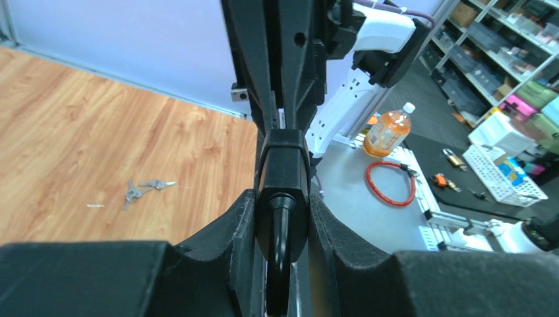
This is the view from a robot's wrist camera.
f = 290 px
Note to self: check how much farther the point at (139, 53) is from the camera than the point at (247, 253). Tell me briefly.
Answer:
The gap is 69.7 cm.
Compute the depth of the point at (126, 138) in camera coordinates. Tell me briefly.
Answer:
The camera is 64.0 cm from the point at (126, 138).
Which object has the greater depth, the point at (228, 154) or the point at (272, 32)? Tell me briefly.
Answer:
My answer is the point at (228, 154).
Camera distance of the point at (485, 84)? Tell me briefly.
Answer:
I'd estimate 411.7 cm.
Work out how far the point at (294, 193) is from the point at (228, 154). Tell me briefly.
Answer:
I'd say 62.7 cm.
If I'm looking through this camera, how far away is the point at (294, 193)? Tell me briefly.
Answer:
Close to 12.3 cm.
